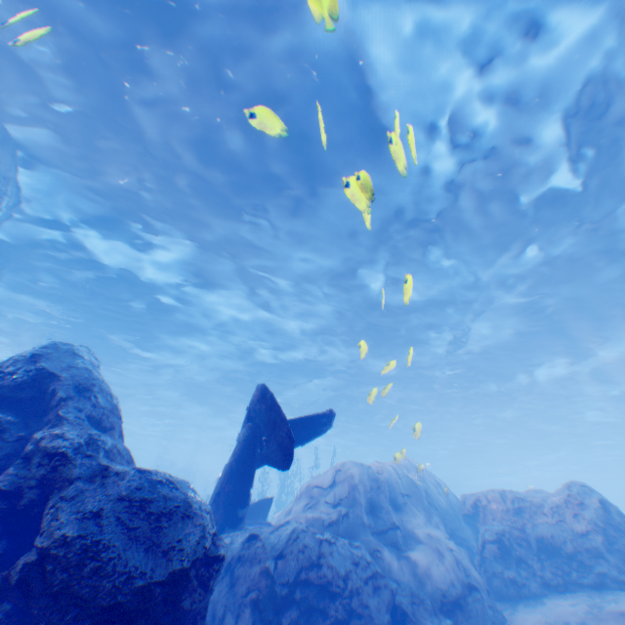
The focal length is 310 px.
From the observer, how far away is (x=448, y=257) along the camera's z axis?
1494 centimetres

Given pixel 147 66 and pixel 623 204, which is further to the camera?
pixel 623 204

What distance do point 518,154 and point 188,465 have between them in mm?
85853

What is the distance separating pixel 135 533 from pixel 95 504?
645 millimetres

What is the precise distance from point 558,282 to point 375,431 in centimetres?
2986

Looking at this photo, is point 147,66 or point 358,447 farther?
point 358,447

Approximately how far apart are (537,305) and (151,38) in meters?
20.5

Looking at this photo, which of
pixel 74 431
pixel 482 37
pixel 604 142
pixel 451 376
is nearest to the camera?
pixel 74 431

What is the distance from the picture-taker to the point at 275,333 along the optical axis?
2186 centimetres

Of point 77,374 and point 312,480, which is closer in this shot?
point 77,374

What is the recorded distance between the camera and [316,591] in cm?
691

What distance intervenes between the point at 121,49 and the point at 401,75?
8.27 metres

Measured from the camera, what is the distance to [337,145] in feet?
36.1

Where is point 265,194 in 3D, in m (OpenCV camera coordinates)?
(-1.95, -4.83, 12.84)

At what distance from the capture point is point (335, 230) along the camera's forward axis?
555 inches

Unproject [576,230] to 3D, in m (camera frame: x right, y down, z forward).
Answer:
(11.17, -3.45, 13.22)

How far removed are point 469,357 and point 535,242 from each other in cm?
1110

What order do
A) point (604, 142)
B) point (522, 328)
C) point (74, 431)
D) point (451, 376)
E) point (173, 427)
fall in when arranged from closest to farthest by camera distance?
point (74, 431)
point (604, 142)
point (522, 328)
point (451, 376)
point (173, 427)

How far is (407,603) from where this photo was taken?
7.66 m

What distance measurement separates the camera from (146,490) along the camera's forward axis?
448cm

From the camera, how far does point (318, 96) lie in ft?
32.2

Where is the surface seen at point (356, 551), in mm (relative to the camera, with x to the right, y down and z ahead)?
(1118, 6008, 7863)

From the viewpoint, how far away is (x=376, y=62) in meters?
9.02
